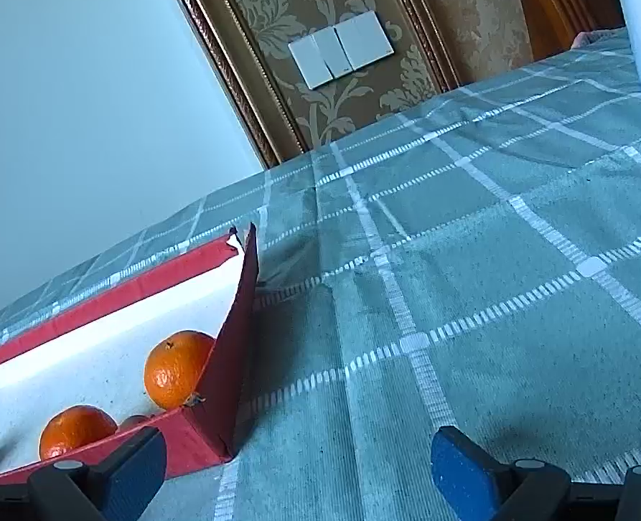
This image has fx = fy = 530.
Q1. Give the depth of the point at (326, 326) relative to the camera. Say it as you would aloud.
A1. Eleven inches.

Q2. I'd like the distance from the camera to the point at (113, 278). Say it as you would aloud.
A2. Twenty-two inches.

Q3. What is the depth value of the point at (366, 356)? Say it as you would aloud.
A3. Nine inches.

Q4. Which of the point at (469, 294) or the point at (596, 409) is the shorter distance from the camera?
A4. The point at (596, 409).

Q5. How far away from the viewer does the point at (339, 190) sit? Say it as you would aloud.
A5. Nineteen inches.

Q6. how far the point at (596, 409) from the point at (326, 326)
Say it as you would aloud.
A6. Six inches.

